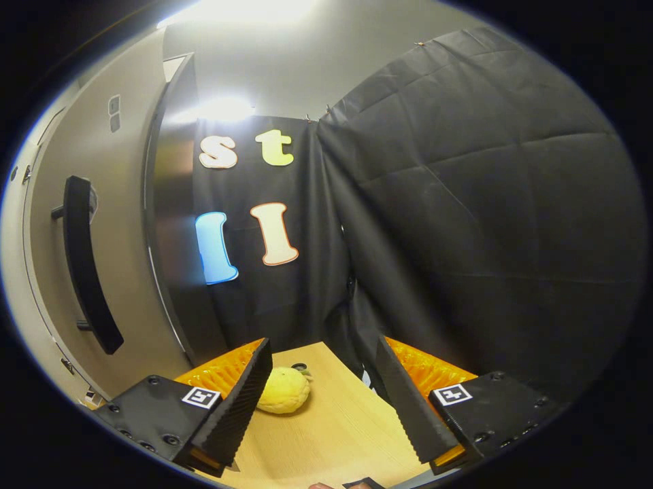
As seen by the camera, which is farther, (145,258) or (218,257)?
(218,257)

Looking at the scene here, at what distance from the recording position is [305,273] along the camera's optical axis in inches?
40.31

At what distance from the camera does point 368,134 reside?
0.804 meters

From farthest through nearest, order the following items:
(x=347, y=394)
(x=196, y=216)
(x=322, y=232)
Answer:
(x=322, y=232) → (x=196, y=216) → (x=347, y=394)

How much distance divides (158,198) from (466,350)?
0.894 m

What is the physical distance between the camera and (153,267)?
0.813 ft

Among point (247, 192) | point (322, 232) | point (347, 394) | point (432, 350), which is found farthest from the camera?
point (322, 232)

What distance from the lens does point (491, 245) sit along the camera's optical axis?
0.452m

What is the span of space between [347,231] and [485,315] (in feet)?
2.345

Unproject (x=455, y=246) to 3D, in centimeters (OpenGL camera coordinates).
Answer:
(37.5, -0.3, -55.3)

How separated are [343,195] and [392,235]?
0.363 meters

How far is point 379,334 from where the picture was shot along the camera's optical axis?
899 millimetres

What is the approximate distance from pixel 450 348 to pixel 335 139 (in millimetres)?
1189

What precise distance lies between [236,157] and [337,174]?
0.515 metres

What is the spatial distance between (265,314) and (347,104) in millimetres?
1223

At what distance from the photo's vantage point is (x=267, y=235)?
3.100 ft

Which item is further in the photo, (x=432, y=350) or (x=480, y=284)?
(x=432, y=350)

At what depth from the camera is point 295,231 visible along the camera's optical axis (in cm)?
102.7

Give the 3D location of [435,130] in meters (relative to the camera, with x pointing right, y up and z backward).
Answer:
(0.346, 0.412, -0.533)

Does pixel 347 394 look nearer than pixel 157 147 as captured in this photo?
No

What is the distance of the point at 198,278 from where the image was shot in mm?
493

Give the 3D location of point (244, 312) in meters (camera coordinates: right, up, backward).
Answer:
(-0.340, -0.322, -0.817)

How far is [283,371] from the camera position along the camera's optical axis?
0.485 meters
